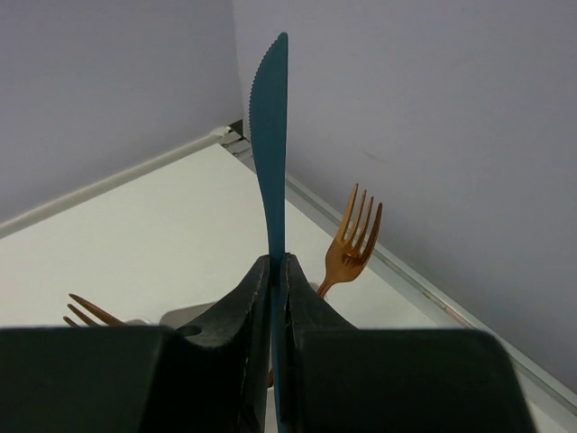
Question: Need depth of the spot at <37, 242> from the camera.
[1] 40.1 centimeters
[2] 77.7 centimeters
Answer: [1] 40.1 centimeters

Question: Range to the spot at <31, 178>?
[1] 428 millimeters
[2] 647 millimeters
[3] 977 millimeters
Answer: [1] 428 millimeters

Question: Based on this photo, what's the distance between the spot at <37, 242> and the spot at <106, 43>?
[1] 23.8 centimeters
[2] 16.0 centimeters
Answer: [1] 23.8 centimeters

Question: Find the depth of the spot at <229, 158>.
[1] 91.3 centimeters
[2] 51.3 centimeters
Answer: [2] 51.3 centimeters

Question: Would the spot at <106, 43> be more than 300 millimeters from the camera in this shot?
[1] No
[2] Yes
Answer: [2] Yes

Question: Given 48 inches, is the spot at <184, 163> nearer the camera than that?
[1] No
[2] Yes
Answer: [2] Yes

